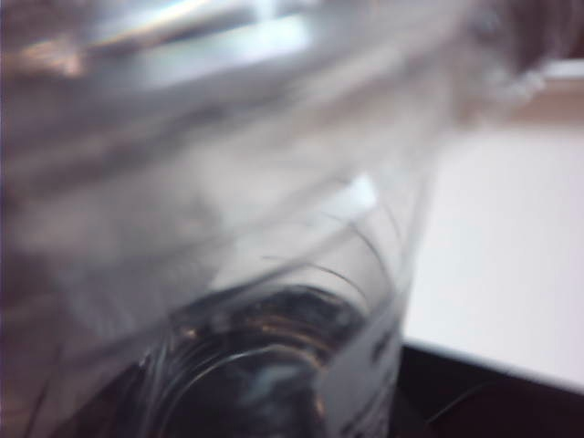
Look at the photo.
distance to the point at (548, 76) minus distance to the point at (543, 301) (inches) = 7.4
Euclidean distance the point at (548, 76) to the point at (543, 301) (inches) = 11.1
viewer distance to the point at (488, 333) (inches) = 8.0
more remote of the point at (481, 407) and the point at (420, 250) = point at (420, 250)
